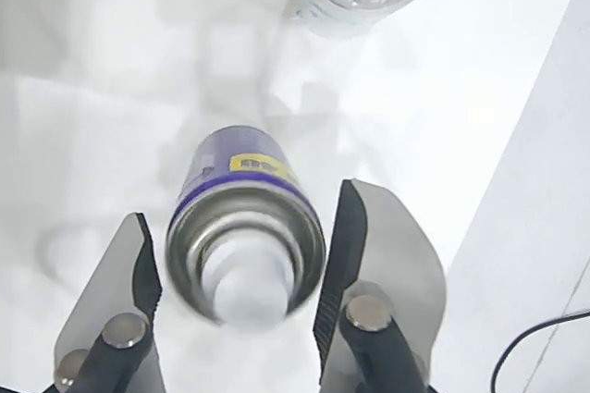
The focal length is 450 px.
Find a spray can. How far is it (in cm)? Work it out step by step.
Pixel: (245, 242)
Edges: (177, 205), (324, 254)
Size in the image = √((324 − 177)² + (254 − 205)²) = 155 px
True size ≈ 3.6 cm
Depth = focal length × true size ÷ size in the image = 450 × 3.6 ÷ 155 = 10.5 cm
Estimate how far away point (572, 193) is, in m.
0.725
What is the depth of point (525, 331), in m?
0.795
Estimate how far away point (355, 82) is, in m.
0.208
